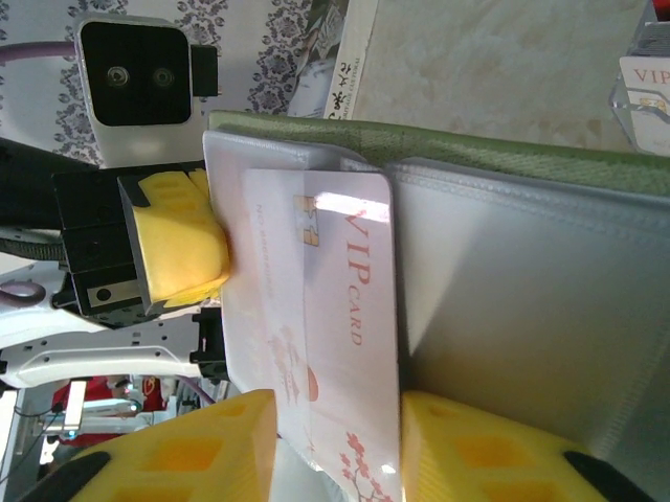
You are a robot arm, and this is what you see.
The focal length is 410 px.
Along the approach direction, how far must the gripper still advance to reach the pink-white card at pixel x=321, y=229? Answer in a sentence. Counting only the direction the gripper points, the pink-white card at pixel x=321, y=229 is ahead of the jaw tips by 19 mm.
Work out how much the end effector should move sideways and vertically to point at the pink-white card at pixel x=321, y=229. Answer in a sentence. Lining the jaws up with the pink-white card at pixel x=321, y=229 requires a translation of 4 mm left and 36 mm up.
